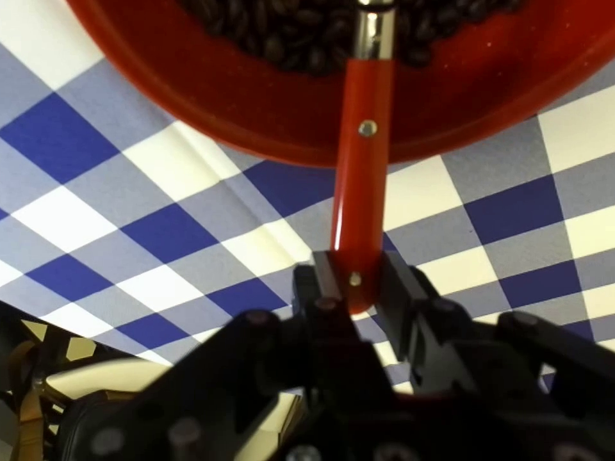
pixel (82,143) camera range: 22.0 centimetres
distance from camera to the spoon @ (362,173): 15.2 centimetres
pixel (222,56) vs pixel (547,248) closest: Pixel (222,56)
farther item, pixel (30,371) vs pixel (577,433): Pixel (30,371)
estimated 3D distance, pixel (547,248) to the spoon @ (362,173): 20.4 centimetres
